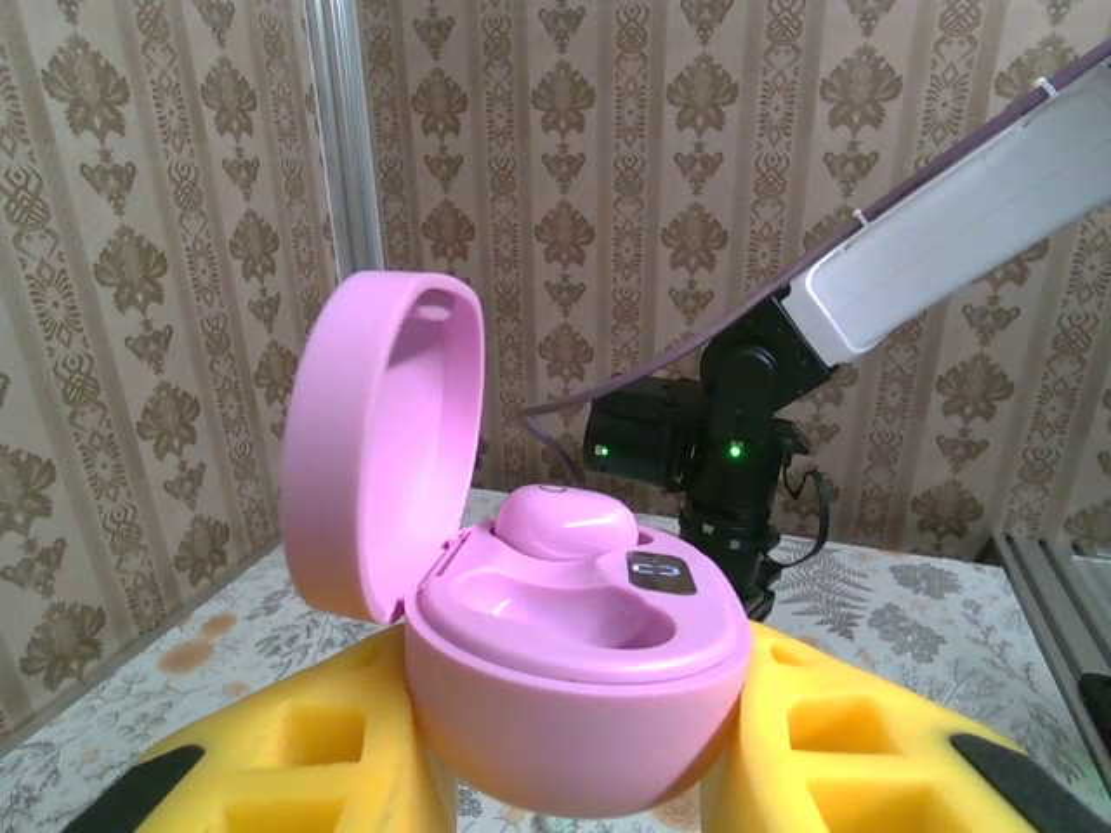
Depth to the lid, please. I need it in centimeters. It's about 7.0cm away.
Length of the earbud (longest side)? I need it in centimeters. My estimate is 2.1cm.
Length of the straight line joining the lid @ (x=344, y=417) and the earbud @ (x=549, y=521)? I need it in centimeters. It comes to 3.6cm.
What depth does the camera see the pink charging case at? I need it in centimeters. It's 7.3cm away.
